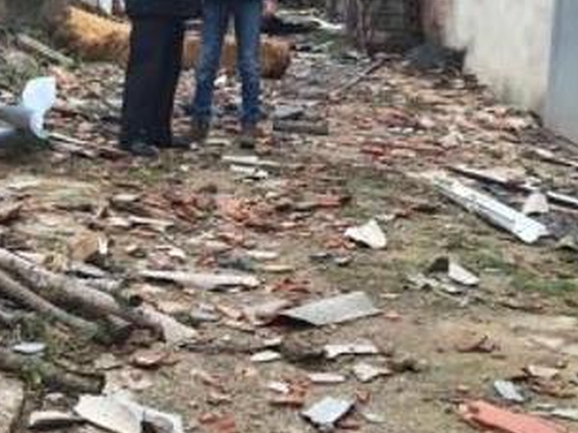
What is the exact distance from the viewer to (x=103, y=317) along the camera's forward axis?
4989 mm

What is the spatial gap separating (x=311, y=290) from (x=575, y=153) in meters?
5.33

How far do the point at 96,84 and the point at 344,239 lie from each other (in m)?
5.80

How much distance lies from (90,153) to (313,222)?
79.2 inches

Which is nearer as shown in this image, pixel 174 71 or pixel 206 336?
pixel 206 336

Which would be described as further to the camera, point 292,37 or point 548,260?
point 292,37

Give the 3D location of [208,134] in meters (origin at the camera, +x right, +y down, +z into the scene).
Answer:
(-0.59, -0.60, 9.77)

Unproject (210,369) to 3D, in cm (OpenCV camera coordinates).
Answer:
(-28, 55, 482)

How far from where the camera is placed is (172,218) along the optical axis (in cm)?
711

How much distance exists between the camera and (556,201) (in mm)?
8343

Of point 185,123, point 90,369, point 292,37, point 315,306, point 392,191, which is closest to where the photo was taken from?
point 90,369

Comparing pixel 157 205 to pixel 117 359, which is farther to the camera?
pixel 157 205

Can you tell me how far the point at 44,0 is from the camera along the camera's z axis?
44.6 ft

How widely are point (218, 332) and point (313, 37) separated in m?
15.2

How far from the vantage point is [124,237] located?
6.62 metres

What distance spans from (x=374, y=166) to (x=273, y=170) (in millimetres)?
862

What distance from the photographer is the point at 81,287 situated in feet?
16.5

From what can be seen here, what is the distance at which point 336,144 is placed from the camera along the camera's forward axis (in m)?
10.1

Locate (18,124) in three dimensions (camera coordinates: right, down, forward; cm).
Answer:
(-174, -59, 855)

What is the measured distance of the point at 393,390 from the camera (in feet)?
15.6

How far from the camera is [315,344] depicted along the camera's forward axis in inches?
204

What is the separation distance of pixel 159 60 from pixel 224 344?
3891 mm

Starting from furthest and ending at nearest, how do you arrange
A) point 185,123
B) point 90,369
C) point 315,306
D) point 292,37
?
point 292,37 > point 185,123 > point 315,306 > point 90,369
